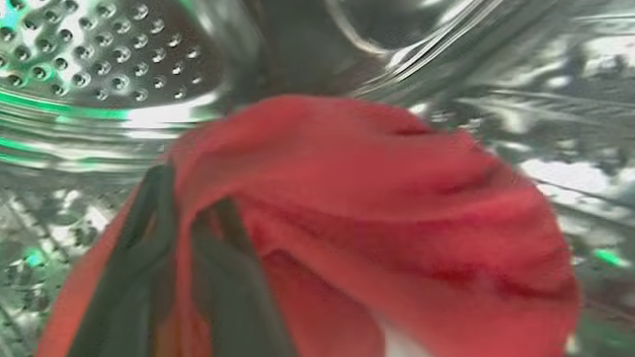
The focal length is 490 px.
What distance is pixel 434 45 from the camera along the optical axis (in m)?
0.32

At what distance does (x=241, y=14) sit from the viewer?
0.29 metres

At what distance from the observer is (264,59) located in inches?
12.78

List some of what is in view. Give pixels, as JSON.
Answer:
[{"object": "red garment", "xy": [404, 220]}]

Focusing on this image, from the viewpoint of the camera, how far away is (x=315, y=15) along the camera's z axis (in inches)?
12.05

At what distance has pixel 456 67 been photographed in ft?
1.02

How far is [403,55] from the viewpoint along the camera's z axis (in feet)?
1.08
